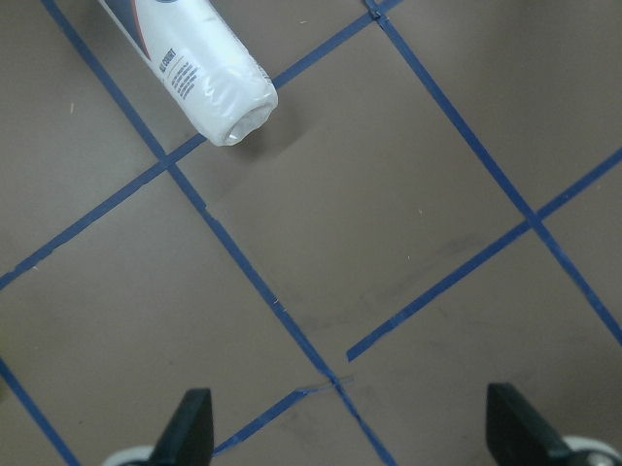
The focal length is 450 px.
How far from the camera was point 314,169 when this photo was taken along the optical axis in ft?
1.377

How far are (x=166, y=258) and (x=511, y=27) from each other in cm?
38.7

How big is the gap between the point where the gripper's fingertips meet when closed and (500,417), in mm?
51

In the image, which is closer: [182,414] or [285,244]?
[182,414]

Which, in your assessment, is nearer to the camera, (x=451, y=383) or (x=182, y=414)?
(x=182, y=414)

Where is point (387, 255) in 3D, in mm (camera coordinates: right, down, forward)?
(70, 20, 418)

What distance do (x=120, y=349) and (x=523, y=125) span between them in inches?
16.84

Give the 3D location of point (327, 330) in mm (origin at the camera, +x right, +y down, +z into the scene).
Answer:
(14, 89, 418)

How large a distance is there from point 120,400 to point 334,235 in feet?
0.827

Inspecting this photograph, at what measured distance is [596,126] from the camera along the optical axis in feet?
1.371

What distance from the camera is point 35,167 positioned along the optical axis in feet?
1.383

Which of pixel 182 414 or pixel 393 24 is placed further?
pixel 393 24

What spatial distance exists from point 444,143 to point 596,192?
148 millimetres

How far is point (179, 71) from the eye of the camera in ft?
1.159

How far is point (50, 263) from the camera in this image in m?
0.420

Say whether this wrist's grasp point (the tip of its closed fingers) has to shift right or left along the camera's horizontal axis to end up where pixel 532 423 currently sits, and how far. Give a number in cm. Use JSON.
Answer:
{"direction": "right", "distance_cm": 4.5}

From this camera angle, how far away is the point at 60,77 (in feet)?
1.385

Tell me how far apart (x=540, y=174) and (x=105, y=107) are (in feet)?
1.347

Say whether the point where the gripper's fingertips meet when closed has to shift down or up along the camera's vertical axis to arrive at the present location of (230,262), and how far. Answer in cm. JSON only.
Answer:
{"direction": "up", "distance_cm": 3.2}

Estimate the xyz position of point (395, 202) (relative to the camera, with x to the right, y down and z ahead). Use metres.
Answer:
(0.077, -0.030, 0.419)

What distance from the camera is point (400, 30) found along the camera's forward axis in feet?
1.379

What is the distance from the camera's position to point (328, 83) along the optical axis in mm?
420

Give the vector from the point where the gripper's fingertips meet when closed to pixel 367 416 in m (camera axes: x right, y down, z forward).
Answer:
(0.039, 0.110, 0.257)

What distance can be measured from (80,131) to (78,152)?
0.066 feet

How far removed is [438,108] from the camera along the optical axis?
0.419 meters
